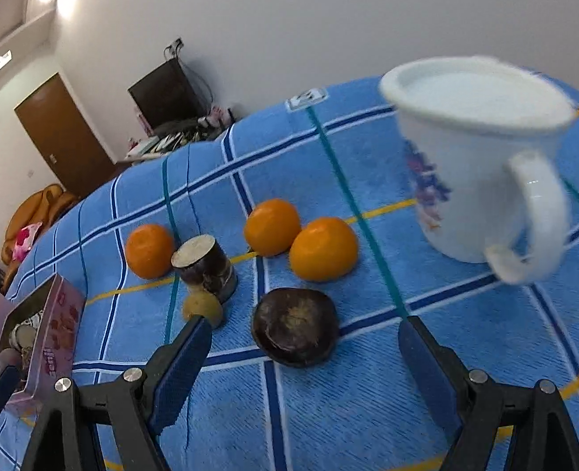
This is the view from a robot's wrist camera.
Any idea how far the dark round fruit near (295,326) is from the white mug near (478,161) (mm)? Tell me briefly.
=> Just about 107 millimeters.
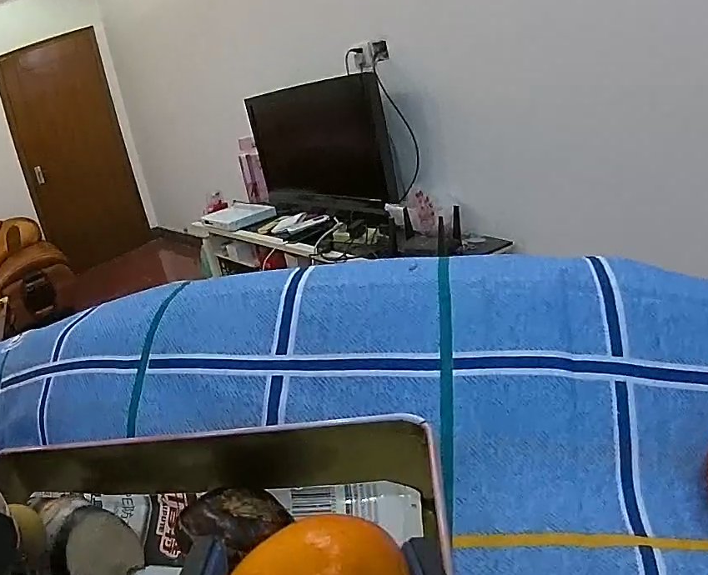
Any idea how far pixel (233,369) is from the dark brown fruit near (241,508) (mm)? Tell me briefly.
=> Just about 90 millimeters.
